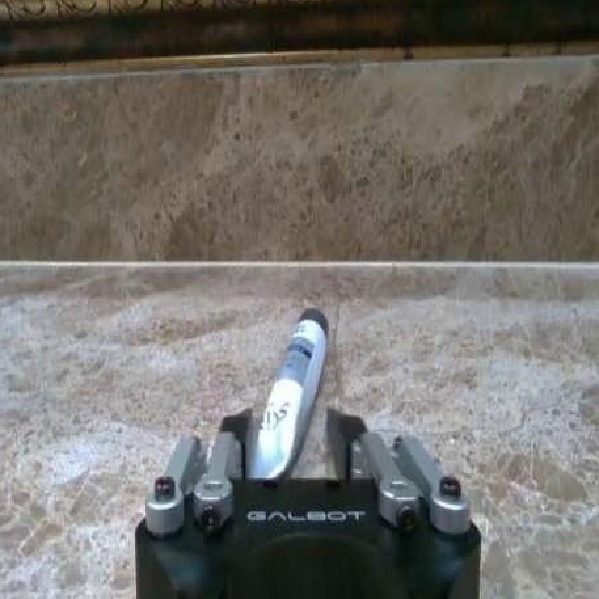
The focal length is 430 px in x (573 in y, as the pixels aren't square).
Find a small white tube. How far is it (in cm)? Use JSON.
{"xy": [275, 444], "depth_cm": 19.4}
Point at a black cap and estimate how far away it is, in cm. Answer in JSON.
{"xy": [311, 313], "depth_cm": 27.4}
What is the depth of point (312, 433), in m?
0.228
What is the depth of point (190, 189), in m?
0.360
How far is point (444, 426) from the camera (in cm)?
22.4
